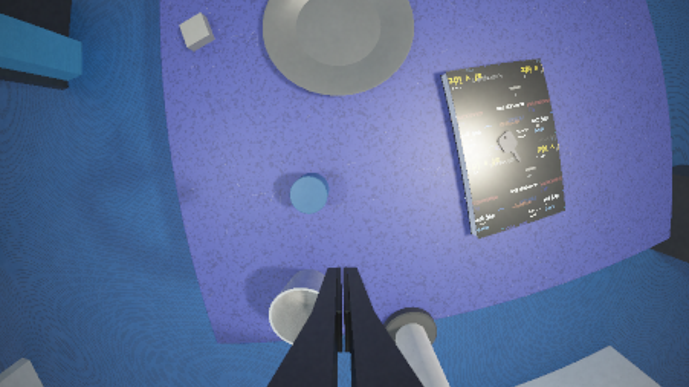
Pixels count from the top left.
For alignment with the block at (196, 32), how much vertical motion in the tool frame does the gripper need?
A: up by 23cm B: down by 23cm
A: up by 23cm
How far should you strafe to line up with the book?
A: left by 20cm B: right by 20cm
B: right by 20cm
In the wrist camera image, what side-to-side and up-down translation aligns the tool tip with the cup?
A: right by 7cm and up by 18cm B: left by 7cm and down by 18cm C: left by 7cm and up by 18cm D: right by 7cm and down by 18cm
B: left by 7cm and down by 18cm
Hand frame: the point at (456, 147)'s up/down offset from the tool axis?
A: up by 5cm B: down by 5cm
A: up by 5cm
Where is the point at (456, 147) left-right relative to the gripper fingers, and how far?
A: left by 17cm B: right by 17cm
B: right by 17cm
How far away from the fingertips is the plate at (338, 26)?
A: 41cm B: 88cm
A: 41cm
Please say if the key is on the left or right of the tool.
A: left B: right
B: right
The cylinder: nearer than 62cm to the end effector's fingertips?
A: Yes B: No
A: Yes
